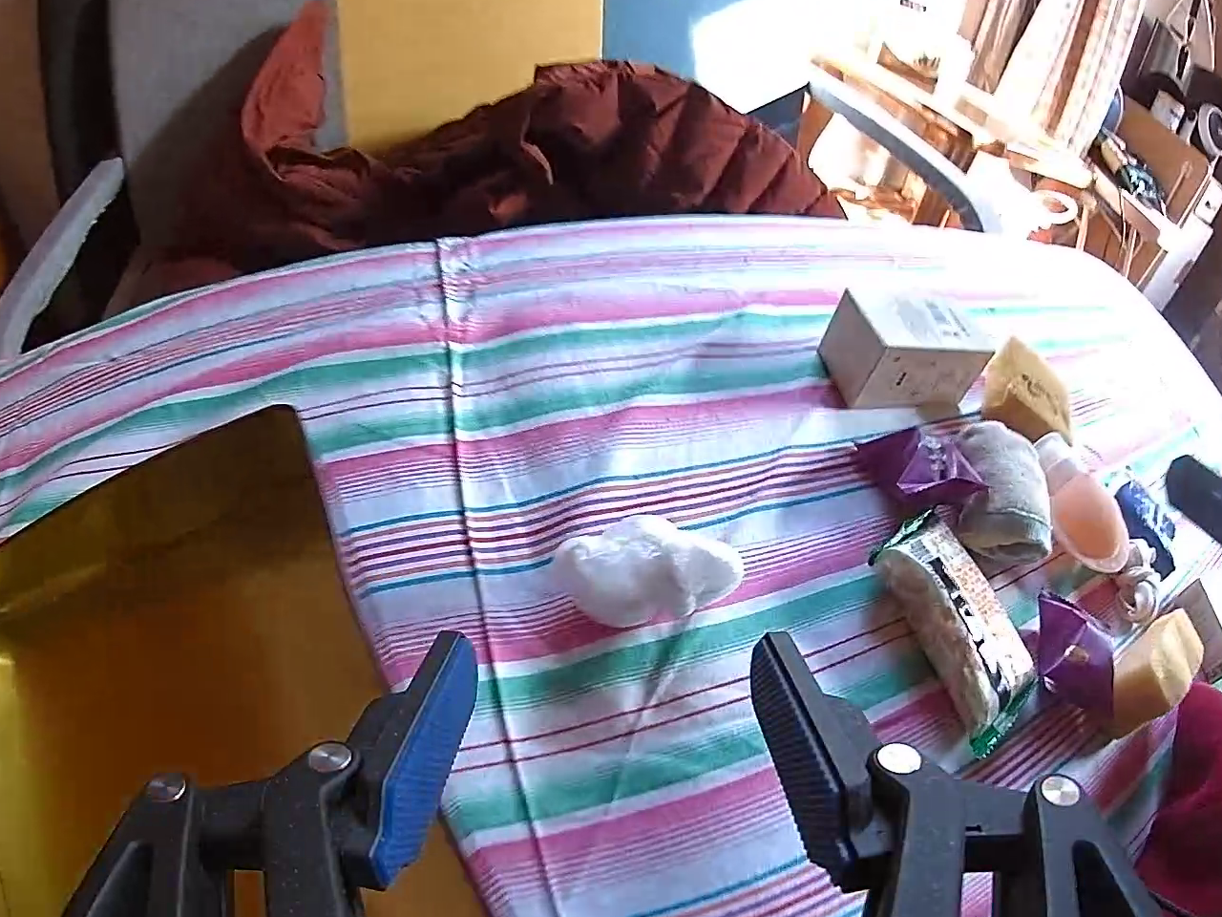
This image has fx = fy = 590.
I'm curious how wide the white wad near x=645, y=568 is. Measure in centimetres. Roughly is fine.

approx. 4 centimetres

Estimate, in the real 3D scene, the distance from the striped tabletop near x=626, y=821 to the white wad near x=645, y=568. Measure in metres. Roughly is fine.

approx. 0.09 metres

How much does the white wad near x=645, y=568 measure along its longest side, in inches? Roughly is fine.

approx. 3 inches

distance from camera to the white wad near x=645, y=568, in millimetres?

approx. 208 millimetres

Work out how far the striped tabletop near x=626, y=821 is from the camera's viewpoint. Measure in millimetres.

approx. 185 millimetres

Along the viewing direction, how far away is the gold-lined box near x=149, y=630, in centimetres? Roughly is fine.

approx. 20 centimetres

